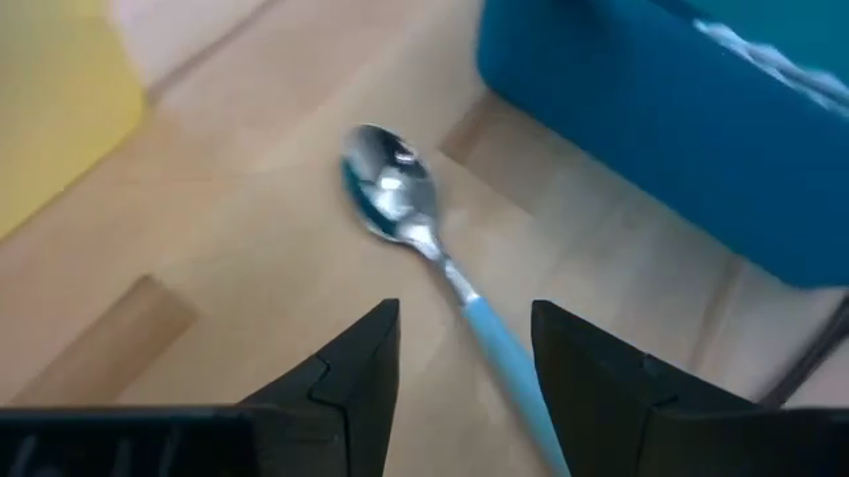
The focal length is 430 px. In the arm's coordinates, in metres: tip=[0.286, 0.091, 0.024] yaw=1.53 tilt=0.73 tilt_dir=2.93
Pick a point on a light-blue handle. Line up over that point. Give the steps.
Light-blue handle: pixel (508, 357)
Spot straight below the gripper: (444, 337)
Gap right in the image ~ 0.018 m
Gap up in the image ~ -0.006 m
Image right, in the arm's axes = (cos(yaw), sin(yaw)) = (cos(1.53), sin(1.53)) = (0.041, 0.999)
Image up, in the arm's axes = (-sin(yaw), cos(yaw)) = (-0.999, 0.041)
Move = gap right * image right + gap up * image up = 0.018 * (0.041, 0.999) + (-0.006) * (-0.999, 0.041) = (0.007, 0.018) m
Target = tip + move = (0.286, 0.091) + (0.007, 0.018) = (0.293, 0.109) m
Distance to move = sqrt(0.007**2 + 0.018**2) = 0.019 m
Already lined up (within 0.02 m)? 0.019 < 0.02, so yes
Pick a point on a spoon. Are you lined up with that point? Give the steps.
Spoon: pixel (388, 178)
Spot straight below the gripper: (444, 337)
Gap right in the image ~ -0.020 m
Gap up in the image ~ 0.051 m
Image right, in the arm's axes = (cos(yaw), sin(yaw)) = (cos(1.53), sin(1.53)) = (0.041, 0.999)
Image up, in the arm's axes = (-sin(yaw), cos(yaw)) = (-0.999, 0.041)
Move = gap right * image right + gap up * image up = -0.020 * (0.041, 0.999) + 0.051 * (-0.999, 0.041) = (-0.052, -0.018) m
Target = tip + move = (0.286, 0.091) + (-0.052, -0.018) = (0.234, 0.073) m
Distance to move = sqrt((-0.052)**2 + (-0.018)**2) = 0.055 m
Lined up (within 0.02 m)? 0.055 >= 0.02, so no
